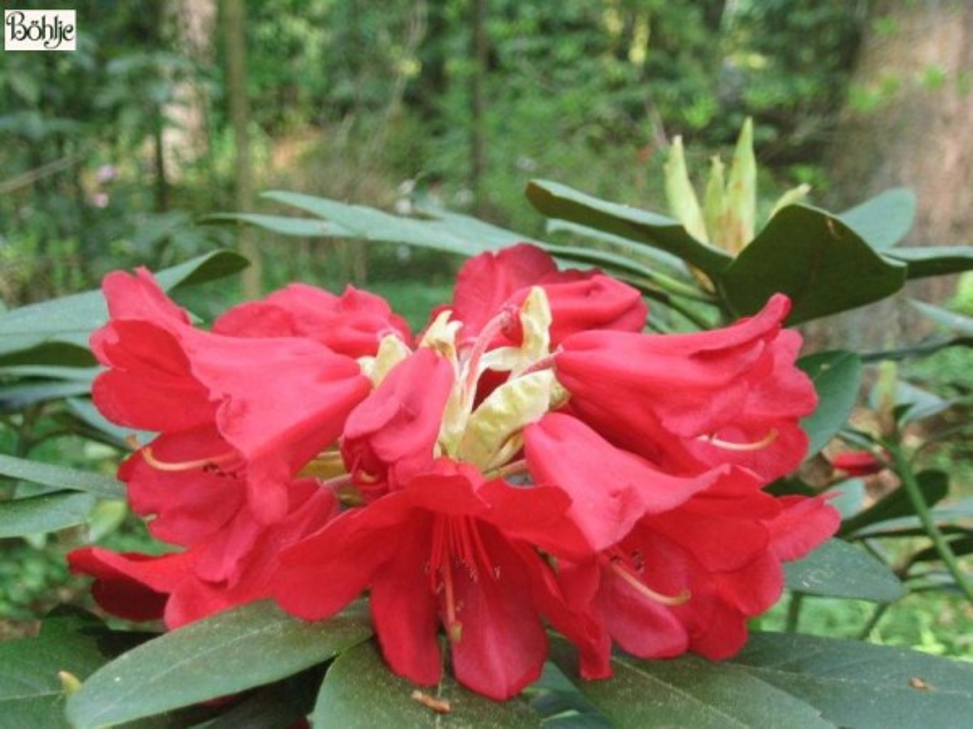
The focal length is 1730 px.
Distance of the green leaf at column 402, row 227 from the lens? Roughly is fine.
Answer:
Its depth is about 47 cm.
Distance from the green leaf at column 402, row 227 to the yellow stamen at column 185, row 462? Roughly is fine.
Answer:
It comes to 13 cm.
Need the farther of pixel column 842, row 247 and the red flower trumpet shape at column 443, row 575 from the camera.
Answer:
That would be pixel column 842, row 247.
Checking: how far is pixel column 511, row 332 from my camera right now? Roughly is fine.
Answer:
Estimated at 37 cm.
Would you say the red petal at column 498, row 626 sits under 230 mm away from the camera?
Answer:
No.
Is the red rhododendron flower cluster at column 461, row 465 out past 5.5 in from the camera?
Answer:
Yes.
